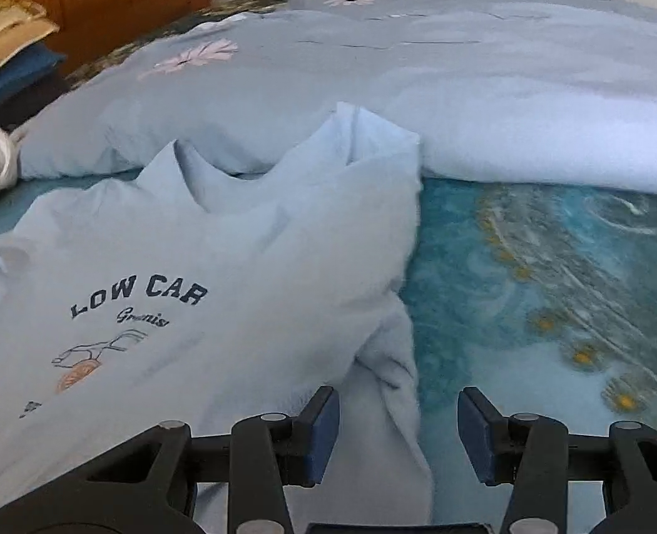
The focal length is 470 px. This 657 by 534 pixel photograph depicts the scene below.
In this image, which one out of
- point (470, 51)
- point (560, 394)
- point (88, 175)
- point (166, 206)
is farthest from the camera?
point (88, 175)

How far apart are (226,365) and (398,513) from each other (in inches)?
4.09

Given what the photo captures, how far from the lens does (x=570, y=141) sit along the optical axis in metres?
0.270

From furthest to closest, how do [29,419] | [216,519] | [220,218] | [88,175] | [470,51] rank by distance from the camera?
[88,175]
[470,51]
[220,218]
[29,419]
[216,519]

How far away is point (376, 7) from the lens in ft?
2.386

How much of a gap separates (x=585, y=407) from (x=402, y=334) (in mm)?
82

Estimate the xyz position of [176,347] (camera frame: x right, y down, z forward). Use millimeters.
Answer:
(-77, 39, 223)

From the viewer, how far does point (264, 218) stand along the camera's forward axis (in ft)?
0.930

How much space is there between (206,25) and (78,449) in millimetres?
764

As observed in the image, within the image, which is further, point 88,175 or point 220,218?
point 88,175

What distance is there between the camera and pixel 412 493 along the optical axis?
0.142 m

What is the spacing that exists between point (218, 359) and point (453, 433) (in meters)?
0.110

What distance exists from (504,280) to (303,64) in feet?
0.959

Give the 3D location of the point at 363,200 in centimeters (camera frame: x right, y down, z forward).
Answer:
(2.0, -3.9, 26.9)

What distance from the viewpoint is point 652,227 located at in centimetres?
24.1

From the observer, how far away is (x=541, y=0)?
742 millimetres

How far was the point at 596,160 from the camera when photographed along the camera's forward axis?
267 millimetres

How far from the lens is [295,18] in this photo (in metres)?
0.641

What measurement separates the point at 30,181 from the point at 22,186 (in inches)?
0.54

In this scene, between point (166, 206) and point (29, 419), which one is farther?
point (166, 206)

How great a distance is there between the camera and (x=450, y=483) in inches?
5.86

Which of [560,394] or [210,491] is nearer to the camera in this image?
[210,491]

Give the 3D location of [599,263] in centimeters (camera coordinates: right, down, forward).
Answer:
(14.8, -0.3, 22.6)
